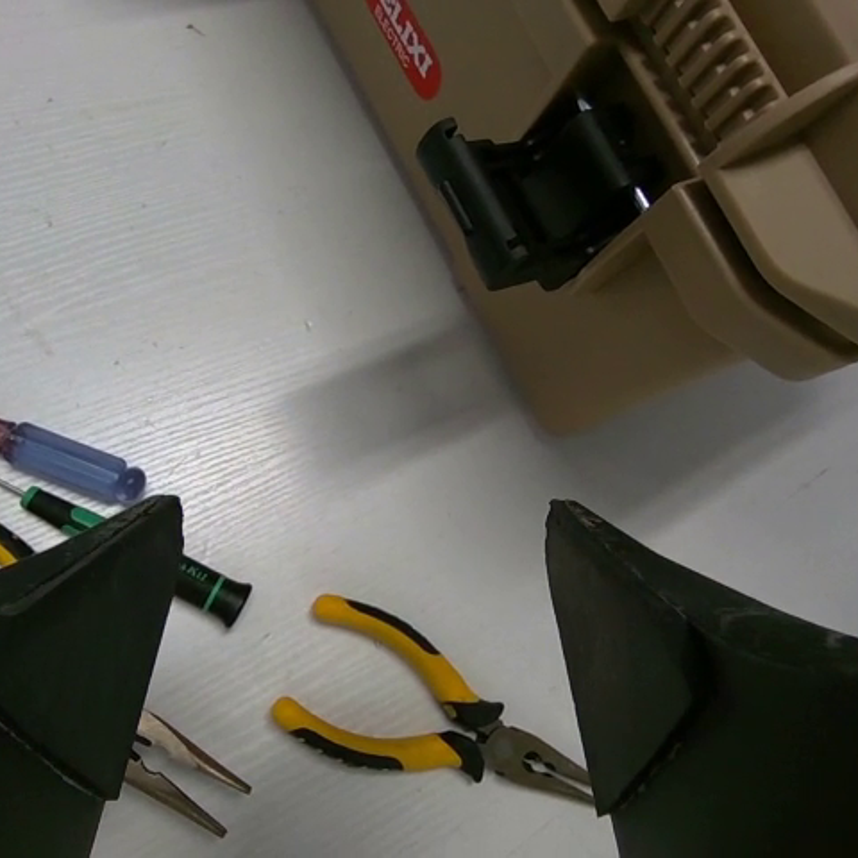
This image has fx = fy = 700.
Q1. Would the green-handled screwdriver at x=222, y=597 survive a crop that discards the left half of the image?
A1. No.

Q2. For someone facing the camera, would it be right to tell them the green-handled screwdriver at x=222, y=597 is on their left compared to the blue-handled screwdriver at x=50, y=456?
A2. Yes.

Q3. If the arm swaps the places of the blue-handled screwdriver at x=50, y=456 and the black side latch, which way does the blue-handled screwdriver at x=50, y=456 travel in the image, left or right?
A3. Right.

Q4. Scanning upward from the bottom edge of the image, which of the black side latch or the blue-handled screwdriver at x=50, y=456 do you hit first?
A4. The blue-handled screwdriver.

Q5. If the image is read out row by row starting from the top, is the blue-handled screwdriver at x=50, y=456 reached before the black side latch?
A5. No.

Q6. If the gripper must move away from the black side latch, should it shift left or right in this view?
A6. Left.

